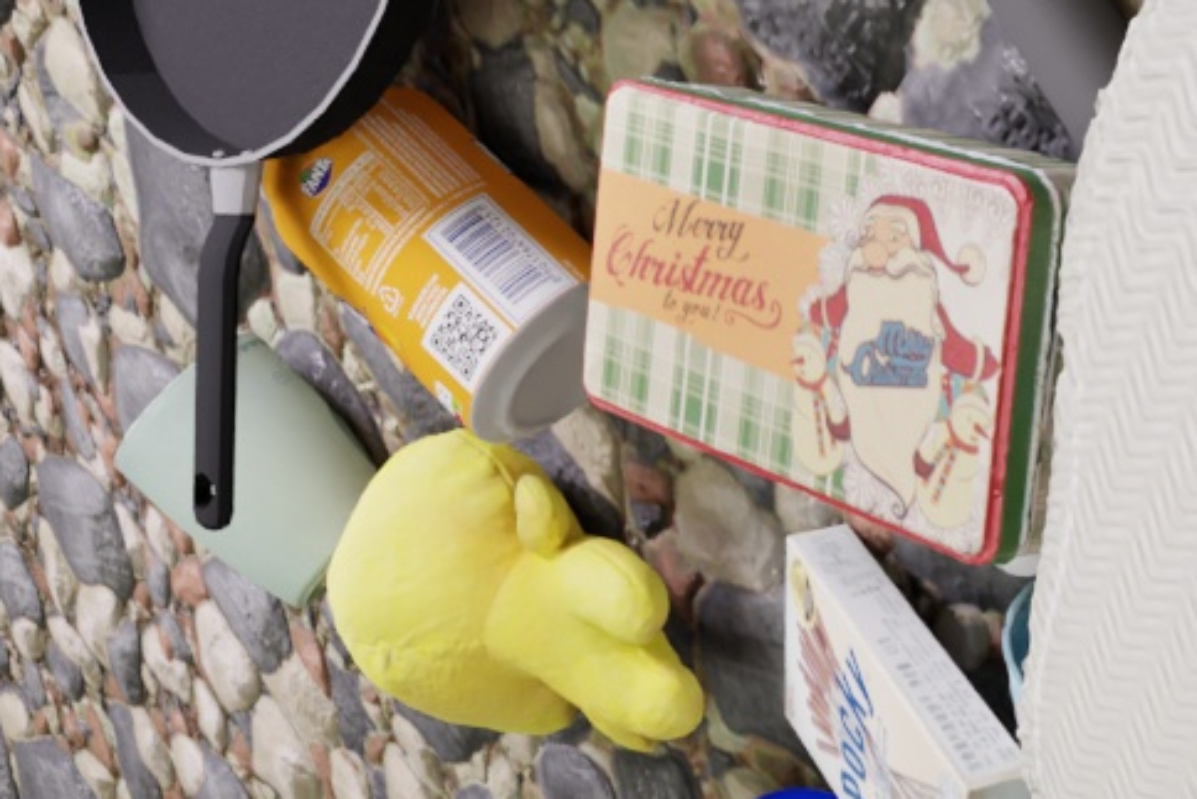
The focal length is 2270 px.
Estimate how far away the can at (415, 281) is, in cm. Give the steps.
Endpoints: (322, 144), (581, 405)
True span: about 13.7 cm
Span in pixels = sqrt((581 - 322)^2 + (405 - 144)^2) = 368 px
Depth = focal length * true span / span in pixels = 2270 * 13.7 / 368 = 84.5 cm
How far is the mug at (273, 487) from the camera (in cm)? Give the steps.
Endpoints: (137, 415), (326, 577)
True span: about 11.1 cm
Span in pixels = sqrt((326 - 137)^2 + (577 - 415)^2) = 249 px
Depth = focal length * true span / span in pixels = 2270 * 11.1 / 249 = 101.2 cm
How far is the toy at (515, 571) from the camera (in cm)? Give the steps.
Endpoints: (375, 472), (685, 739)
True span: about 16.1 cm
Span in pixels = sqrt((685 - 375)^2 + (739 - 472)^2) = 409 px
Depth = focal length * true span / span in pixels = 2270 * 16.1 / 409 = 89.4 cm
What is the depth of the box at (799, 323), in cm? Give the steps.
Endpoints: (589, 285), (1055, 373)
True span: about 14.5 cm
Span in pixels = sqrt((1055 - 589)^2 + (373 - 285)^2) = 474 px
Depth = focal length * true span / span in pixels = 2270 * 14.5 / 474 = 69.4 cm
